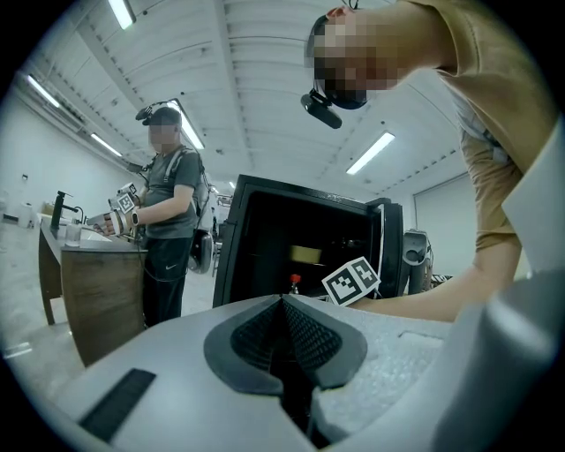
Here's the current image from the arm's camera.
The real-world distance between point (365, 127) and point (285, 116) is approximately 131.1 centimeters.
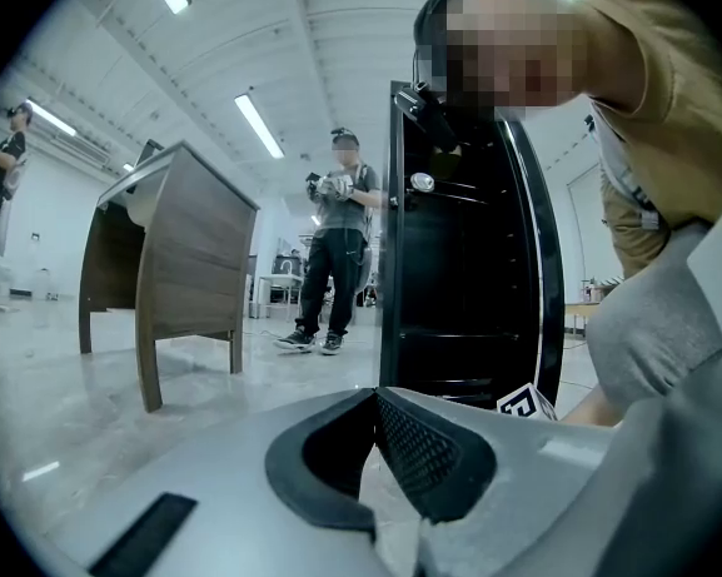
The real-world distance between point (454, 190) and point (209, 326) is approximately 90.3 centimeters.
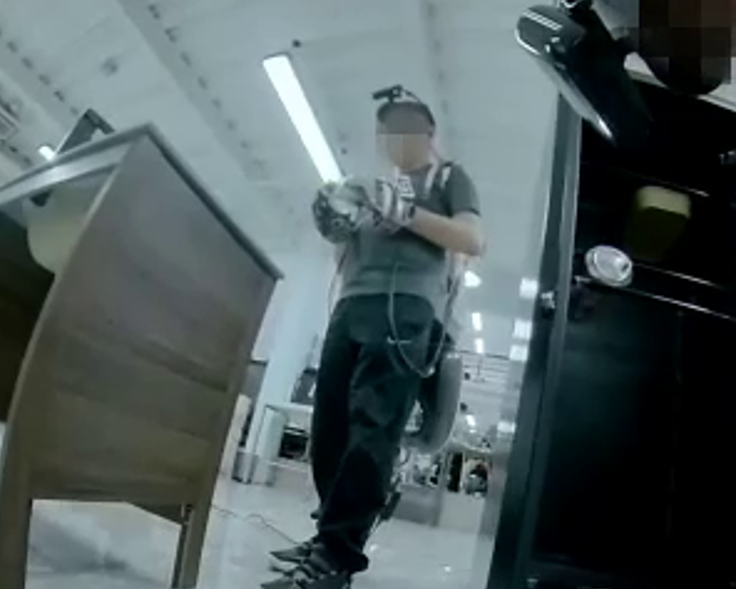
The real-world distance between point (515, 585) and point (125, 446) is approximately 62.7 centimeters.
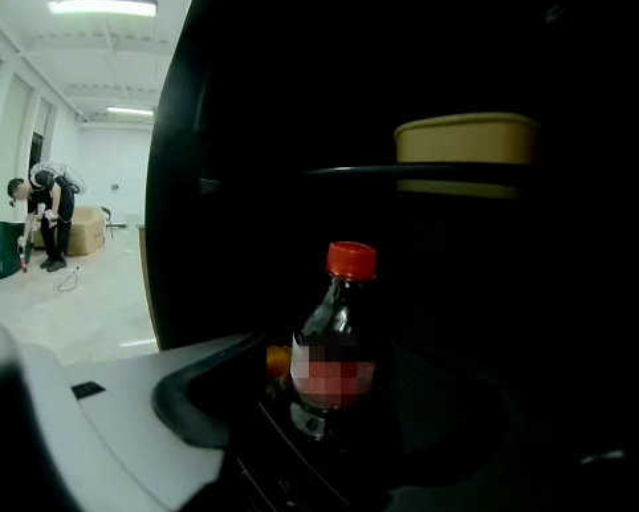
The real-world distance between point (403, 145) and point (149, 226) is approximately 23.5 centimeters.
